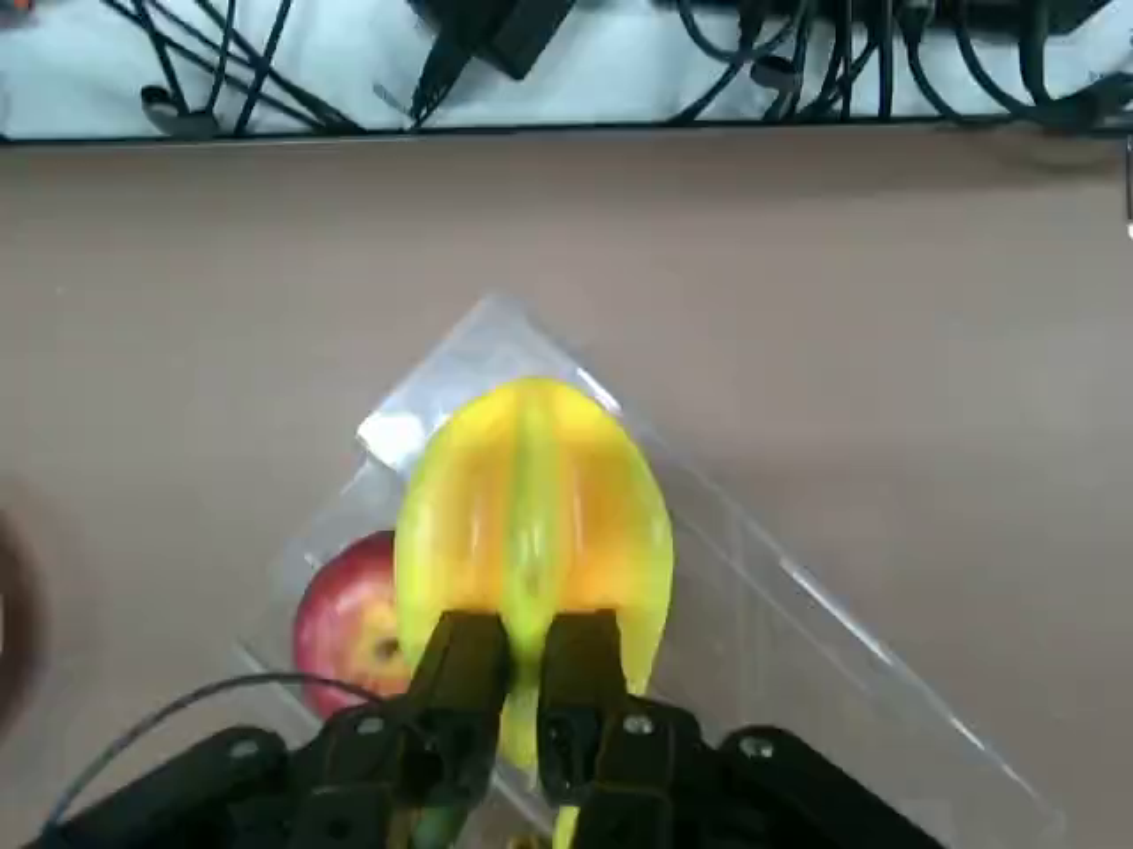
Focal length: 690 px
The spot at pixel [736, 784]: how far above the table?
Its height is 30 cm.
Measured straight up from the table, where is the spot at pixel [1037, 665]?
It's 0 cm up.
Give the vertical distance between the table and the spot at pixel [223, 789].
Its height is 30 cm.
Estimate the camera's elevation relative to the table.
The camera is at 39 cm.
